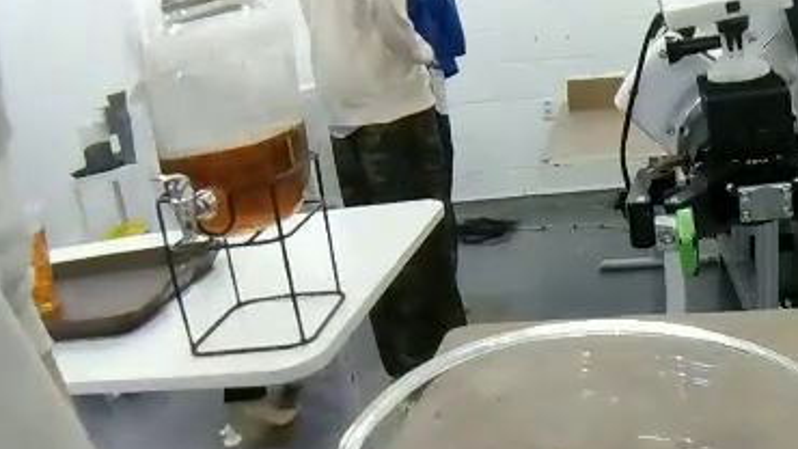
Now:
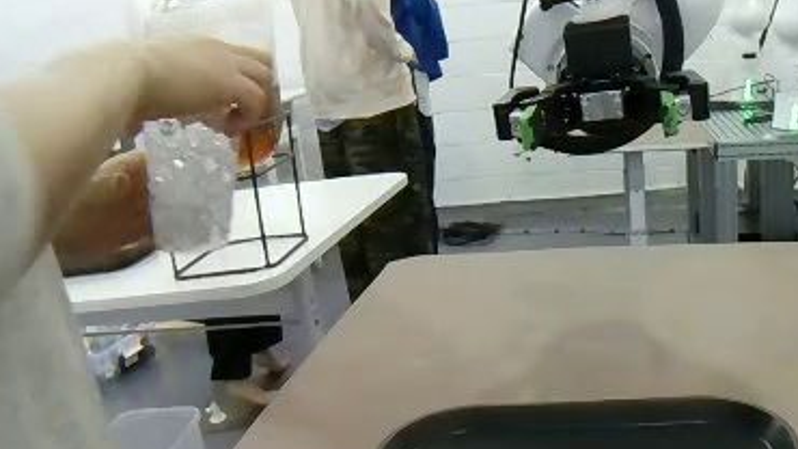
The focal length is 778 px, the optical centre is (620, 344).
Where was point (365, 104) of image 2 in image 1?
[382, 109]
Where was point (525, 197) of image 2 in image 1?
[542, 191]
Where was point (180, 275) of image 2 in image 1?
[197, 350]
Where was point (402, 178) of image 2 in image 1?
[436, 209]
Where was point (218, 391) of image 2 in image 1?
[233, 414]
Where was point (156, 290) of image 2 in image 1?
[171, 371]
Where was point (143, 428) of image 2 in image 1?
out of view
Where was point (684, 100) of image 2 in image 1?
out of view
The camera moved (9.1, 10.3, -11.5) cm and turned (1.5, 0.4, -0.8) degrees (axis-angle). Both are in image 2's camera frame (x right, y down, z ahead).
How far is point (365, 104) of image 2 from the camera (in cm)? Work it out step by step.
In image 1: (382, 109)
Lens distortion: too large to triangulate
Estimated depth ≈ 211.7 cm
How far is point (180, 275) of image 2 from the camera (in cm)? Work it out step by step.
In image 1: (197, 350)
Lens distortion: too large to triangulate
Estimated depth ≈ 86.3 cm
